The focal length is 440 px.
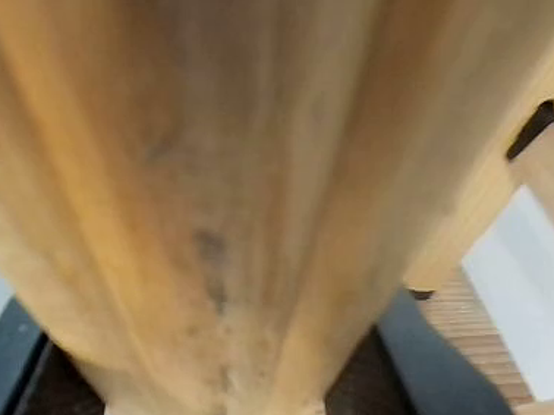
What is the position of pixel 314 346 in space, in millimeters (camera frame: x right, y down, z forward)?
(5, 20, 63)

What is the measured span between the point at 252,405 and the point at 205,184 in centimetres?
4.6

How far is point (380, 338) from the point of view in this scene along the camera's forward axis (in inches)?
2.53

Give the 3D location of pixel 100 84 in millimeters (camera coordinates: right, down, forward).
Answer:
(-14, -10, 34)

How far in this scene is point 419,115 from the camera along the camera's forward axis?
41mm

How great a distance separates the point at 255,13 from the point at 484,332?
10.34 inches

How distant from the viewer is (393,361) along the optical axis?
2.41 inches

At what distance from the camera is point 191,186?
0.041 metres

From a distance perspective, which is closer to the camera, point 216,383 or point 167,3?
point 167,3

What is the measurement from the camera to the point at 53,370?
59 millimetres

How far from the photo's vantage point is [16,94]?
35mm

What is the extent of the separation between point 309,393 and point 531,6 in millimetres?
61

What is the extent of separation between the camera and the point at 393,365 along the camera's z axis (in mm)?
61

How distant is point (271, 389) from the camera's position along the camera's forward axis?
0.224ft

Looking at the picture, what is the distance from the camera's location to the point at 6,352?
0.190 feet

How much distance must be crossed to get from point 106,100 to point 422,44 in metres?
0.026

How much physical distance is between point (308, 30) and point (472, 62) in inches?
0.58

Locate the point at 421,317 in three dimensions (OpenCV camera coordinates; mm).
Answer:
(22, 17, 69)

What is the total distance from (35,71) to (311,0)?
0.021 meters

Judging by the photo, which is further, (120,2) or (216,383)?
(216,383)

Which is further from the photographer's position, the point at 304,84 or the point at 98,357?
the point at 98,357
